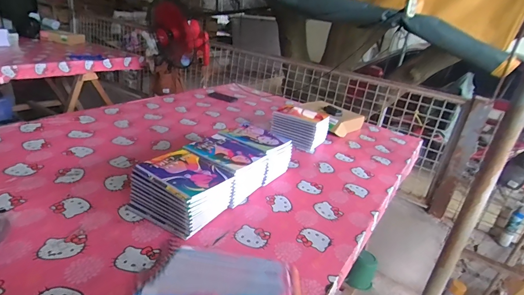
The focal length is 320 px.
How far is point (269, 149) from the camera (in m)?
0.981
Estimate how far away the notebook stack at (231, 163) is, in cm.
92.0
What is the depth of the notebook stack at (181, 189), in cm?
79.3
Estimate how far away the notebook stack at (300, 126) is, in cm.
131.5
